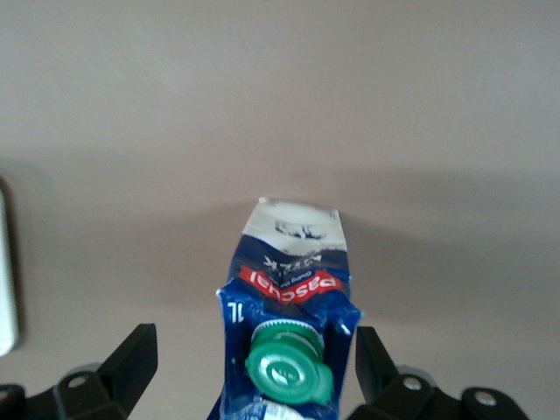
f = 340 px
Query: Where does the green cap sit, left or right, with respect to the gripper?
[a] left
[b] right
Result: [b]
